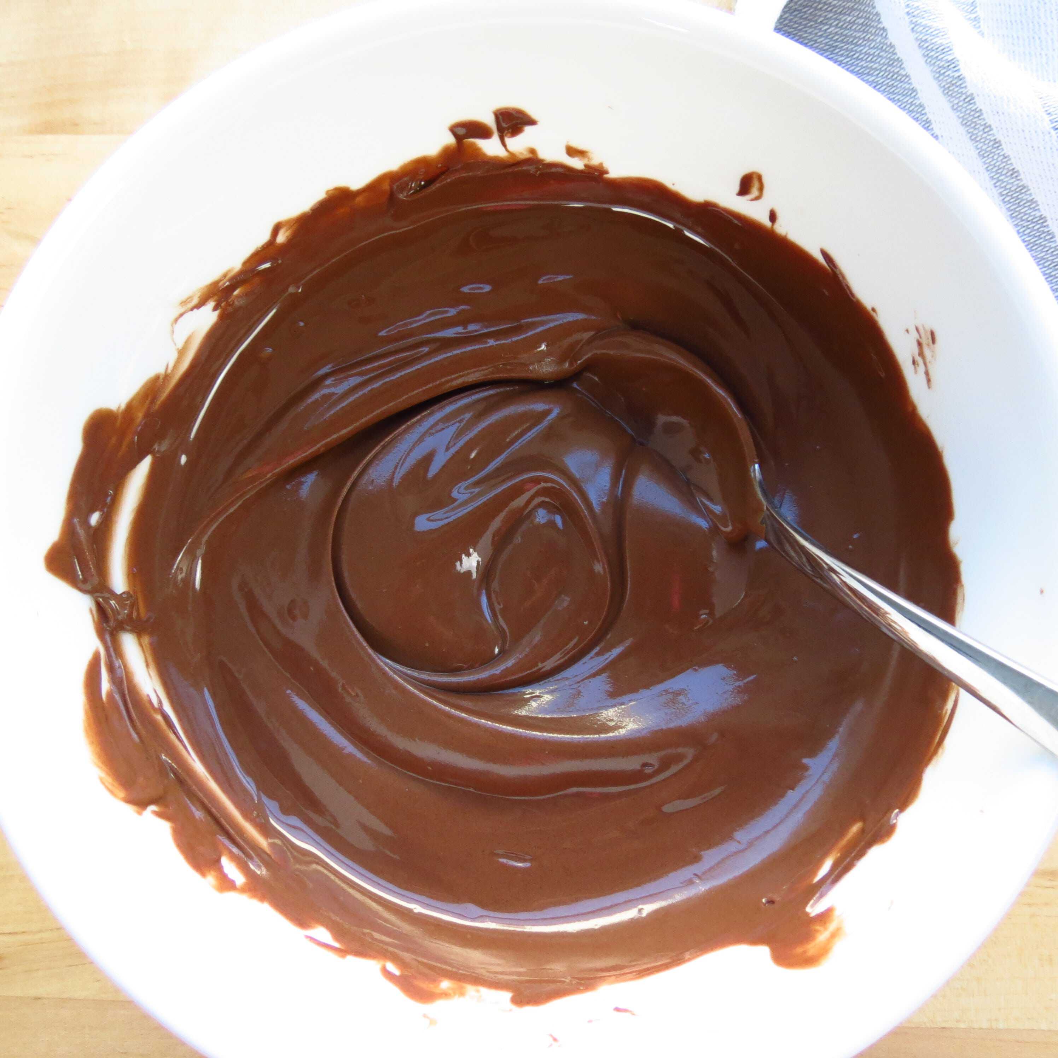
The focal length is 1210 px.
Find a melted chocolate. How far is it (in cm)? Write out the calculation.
Position in the image: (517, 581)
Edges: (73, 486), (943, 682)
Size in pixels = √((943 - 73)² + (682 - 486)²) = 892 px
Real size ≈ 16.0 cm
Depth = focal length × real size / size in pixels = 1210 × 16.0 / 892 = 21.7 cm
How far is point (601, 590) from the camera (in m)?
0.224
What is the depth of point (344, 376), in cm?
21.5
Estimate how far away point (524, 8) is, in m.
0.176
